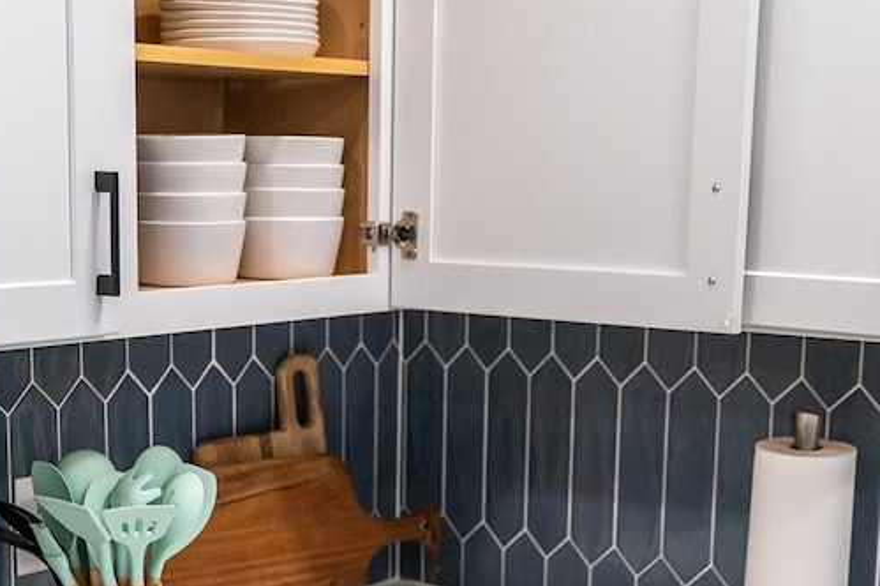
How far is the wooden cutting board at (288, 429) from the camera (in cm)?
217.4
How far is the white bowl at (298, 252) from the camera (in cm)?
179.2
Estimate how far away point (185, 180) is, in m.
1.661
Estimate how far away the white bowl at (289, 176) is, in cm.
177.4
